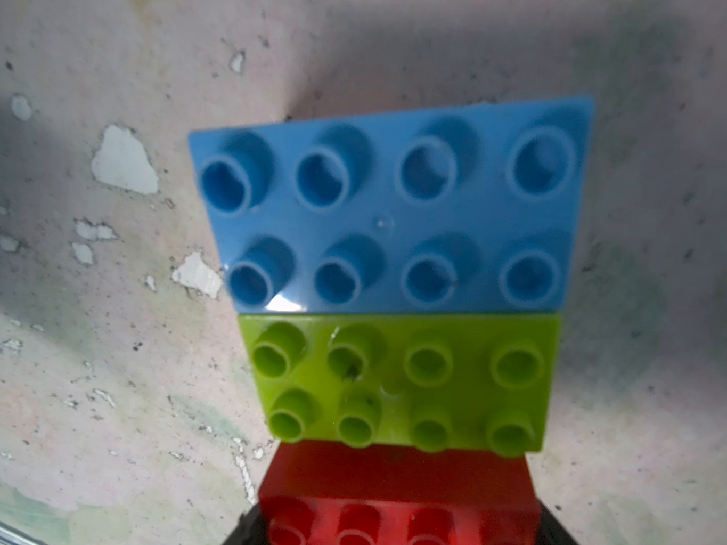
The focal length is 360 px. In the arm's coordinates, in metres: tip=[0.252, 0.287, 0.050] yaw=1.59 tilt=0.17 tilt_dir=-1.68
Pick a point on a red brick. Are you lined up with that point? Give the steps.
Red brick: pixel (401, 538)
Where the gripper would land: (390, 514)
Gap right in the picture ≈ 0.004 m
Gap up in the picture ≈ 0.007 m (as if seen from straight overhead; perspective puts the point's pixel below the landing spot)
Picture right, in the arm's axes = (cos(yaw), sin(yaw)) = (cos(1.59), sin(1.59)) = (-0.019, 1.000)
Picture up, in the arm's axes = (-sin(yaw), cos(yaw)) = (-1.000, -0.019)
Move = gap right × picture right + gap up × picture up = 0.004 × (-0.019, 1.000) + 0.007 × (-1.000, -0.019) = (-0.007, 0.004) m
Target = tip + move = (0.252, 0.287) + (-0.007, 0.004) = (0.245, 0.291) m
Length of the move = √((-0.007)² + 0.004²) = 0.008 m
Lined up (within 0.02 m)? 0.008 < 0.02, so yes
